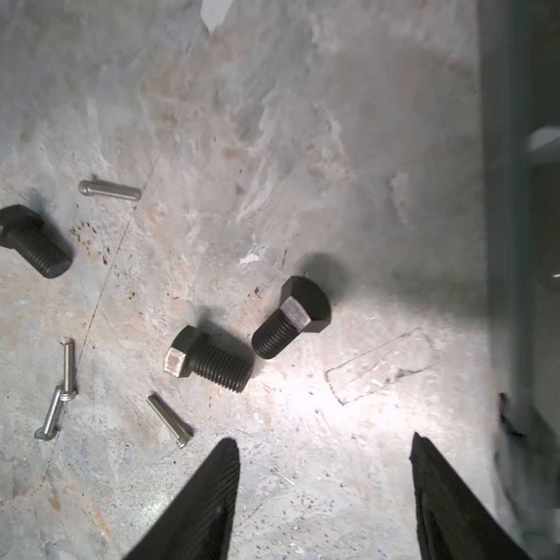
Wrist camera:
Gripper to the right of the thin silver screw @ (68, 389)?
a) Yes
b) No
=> a
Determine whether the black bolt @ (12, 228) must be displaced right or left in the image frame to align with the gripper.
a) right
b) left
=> a
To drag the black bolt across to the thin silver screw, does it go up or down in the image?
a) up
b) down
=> b
